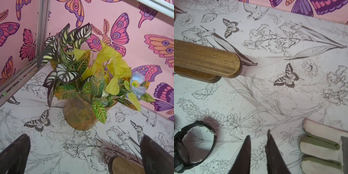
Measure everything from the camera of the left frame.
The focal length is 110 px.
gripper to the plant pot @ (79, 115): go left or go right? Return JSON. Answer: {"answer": "left"}
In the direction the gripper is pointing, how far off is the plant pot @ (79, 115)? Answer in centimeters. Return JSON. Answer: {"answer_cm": 20.2}
